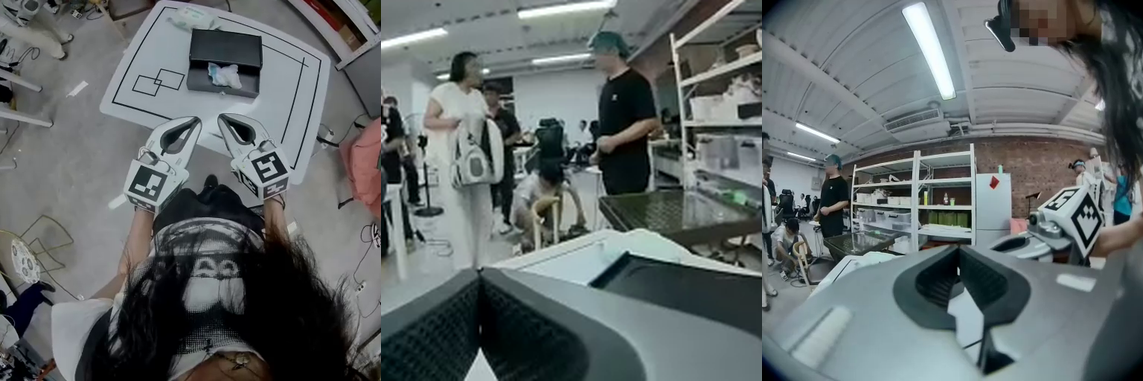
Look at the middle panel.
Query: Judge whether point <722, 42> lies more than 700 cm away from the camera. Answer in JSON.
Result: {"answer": false}
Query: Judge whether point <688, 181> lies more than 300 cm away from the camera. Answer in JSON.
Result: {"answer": false}
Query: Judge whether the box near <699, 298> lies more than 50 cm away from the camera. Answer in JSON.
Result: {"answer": false}
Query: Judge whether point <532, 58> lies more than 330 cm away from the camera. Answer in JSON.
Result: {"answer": true}
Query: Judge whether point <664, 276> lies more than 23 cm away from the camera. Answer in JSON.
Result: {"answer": true}
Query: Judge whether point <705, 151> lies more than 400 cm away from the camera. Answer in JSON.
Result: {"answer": false}
